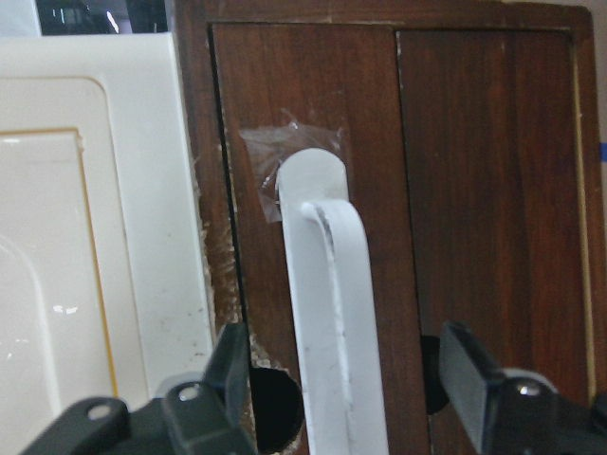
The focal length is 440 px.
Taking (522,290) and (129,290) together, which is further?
(522,290)

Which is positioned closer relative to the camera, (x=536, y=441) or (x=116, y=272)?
(x=536, y=441)

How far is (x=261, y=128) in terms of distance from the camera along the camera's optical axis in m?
0.182

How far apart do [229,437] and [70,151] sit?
13.5cm

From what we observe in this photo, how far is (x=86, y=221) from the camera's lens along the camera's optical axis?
17.1 cm

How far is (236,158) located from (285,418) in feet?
0.369

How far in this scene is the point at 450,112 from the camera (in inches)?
8.26

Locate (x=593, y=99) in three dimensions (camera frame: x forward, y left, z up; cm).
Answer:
(23.0, -14.7, 6.6)

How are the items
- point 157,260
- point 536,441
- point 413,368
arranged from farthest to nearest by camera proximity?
point 413,368 → point 157,260 → point 536,441

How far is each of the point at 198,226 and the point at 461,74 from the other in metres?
0.140

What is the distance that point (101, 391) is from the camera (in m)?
0.176

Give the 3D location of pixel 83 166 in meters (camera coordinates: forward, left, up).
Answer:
(0.170, 0.087, 0.023)

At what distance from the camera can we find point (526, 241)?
8.88 inches

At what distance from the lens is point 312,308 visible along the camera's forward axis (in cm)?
18.5

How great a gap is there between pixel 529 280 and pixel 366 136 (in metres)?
0.114

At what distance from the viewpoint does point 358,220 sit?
16.3cm

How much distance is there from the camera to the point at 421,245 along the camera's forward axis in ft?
0.683

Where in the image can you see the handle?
[328, 284]
